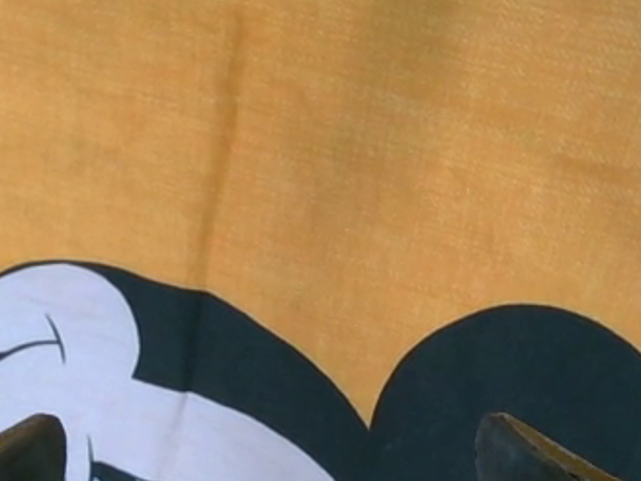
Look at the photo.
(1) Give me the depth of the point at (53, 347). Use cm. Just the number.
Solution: 33.6
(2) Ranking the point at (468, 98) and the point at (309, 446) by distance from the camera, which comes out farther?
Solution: point at (309, 446)
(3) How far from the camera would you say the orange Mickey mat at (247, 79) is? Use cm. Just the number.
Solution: 27.8
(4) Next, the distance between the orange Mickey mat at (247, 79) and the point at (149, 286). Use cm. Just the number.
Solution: 9.6
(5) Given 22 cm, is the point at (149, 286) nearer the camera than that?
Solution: No.
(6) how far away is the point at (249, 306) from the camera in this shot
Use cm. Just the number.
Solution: 31.2
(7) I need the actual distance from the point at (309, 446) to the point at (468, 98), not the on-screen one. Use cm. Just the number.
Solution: 16.4
